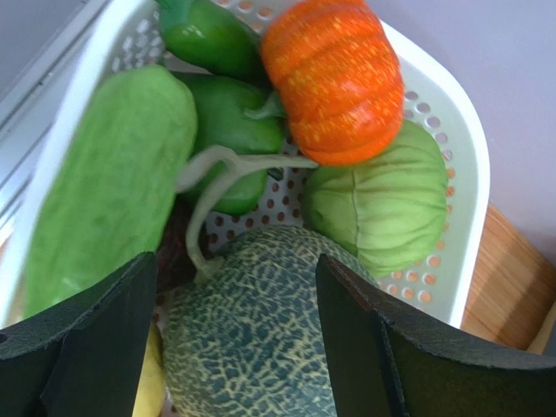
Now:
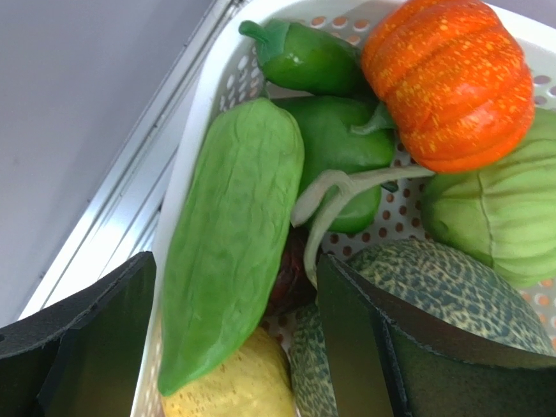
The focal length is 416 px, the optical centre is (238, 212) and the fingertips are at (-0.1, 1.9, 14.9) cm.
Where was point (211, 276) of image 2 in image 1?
[85, 243]
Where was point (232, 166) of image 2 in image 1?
[120, 129]
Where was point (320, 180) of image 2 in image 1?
[207, 152]
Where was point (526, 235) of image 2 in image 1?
[386, 229]
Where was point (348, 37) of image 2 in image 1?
[251, 23]
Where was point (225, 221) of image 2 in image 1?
[106, 187]
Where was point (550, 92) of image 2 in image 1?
[417, 108]
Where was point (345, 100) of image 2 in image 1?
[242, 83]
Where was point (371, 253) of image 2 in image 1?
[252, 235]
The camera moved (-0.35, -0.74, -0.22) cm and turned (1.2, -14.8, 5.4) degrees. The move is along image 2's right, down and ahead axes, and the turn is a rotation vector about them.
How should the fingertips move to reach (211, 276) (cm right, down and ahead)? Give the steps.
Match in image 1: (85, 243)
Lens distortion: small
Without the rotation = (85, 243) rotated by (-1.2, 14.8, -5.4) degrees = (202, 258)
Shift in y = 258 − 276 = -18 px
Pixels from centre = 258 − 212 = 46 px
Depth = (focal length × move down − pixels from centre × move ahead) / shift = (416 × (-0.74) − 46 × (-0.22)) / (-18) = (-307.84 − (-10.12)) / (-18) = -297.72 / (-18) = 16.5 cm
Right of the camera = (x − centre x) × depth / focal length = (211 − 238) × 16.5 / 416 = -1.1 cm
Down from the camera = (y − centre y) × depth / focal length = (276 − 212) × 16.5 / 416 = 2.5 cm
From the fingertips = (right, down, depth) − fingertips = (-1.1, 2.5, 16.5) − (-0.1, 1.9, 14.9) = (-1.0, 0.6, 1.6) cm
Between the fingers? maybe
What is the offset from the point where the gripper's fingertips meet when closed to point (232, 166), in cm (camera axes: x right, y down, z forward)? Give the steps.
Match in image 1: (120, 129)
Lens distortion: small
Without the rotation = (120, 129) rotated by (-1.2, 14.8, -5.4) degrees = (224, 147)
Shift in y = 147 − 166 = -19 px
Pixels from centre = 147 − 212 = -65 px
Depth = (focal length × move down − pixels from centre × move ahead) / shift = (416 × (-0.74) − (-65) × (-0.22)) / (-19) = (-307.84 − 14.3) / (-19) = -322.14 / (-19) = 17.0 cm
Right of the camera = (x − centre x) × depth / focal length = (232 − 238) × 17.0 / 416 = -0.2 cm
Down from the camera = (y − centre y) × depth / focal length = (166 − 212) × 17.0 / 416 = -1.9 cm
From the fingertips = (right, down, depth) − fingertips = (-0.2, -1.9, 17.0) − (-0.1, 1.9, 14.9) = (-0.1, -3.8, 2.1) cm
Between the fingers? no
